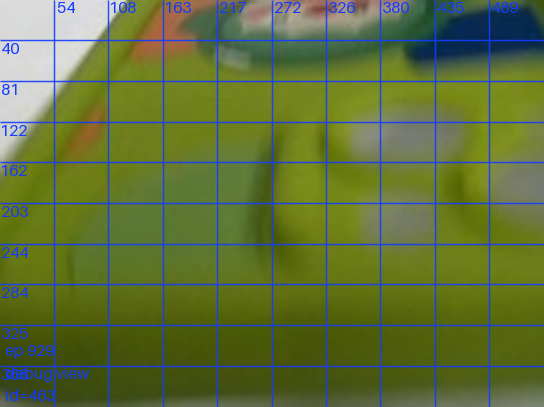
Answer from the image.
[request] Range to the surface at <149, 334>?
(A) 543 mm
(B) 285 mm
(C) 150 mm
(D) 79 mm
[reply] (D)
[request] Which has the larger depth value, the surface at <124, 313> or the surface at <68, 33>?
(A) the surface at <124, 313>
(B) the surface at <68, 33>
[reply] (B)
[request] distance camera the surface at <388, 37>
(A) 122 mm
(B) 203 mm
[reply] (A)
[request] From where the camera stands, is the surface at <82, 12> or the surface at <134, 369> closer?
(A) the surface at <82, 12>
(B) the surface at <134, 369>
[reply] (B)
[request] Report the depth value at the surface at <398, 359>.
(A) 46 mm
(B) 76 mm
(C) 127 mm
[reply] (B)
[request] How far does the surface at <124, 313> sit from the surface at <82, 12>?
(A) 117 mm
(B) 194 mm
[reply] (B)
